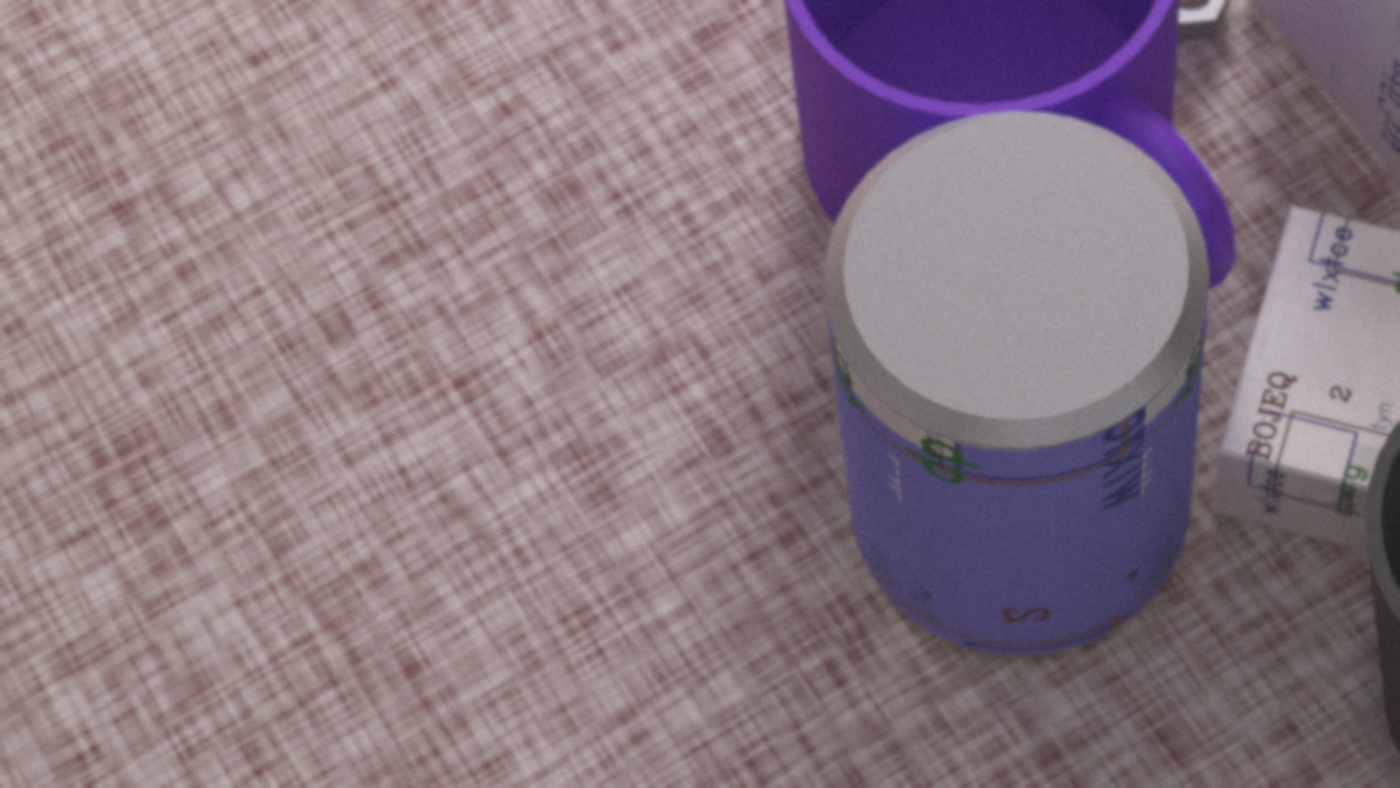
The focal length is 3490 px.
Operator: the depth at the can located at (1018, 378)? Use cm.
Robot: 65.8 cm
Operator: Pixel (677, 287) or pixel (1130, 257): which one is farther away from the camera?
Robot: Pixel (677, 287)
Operator: From where this photo was taken, how far away is pixel (813, 317)? Use cm.
Robot: 79.3 cm
Operator: Looking at this photo, what's the depth of pixel (1366, 28)? Use cm.
Robot: 76.7 cm
Operator: What is the direct line distance between pixel (813, 317) and pixel (1366, 28)? Use cm.
Robot: 13.9 cm
Operator: What's the 3D distance pixel (677, 287) to the can located at (1018, 378)? Use cm.
Robot: 15.7 cm
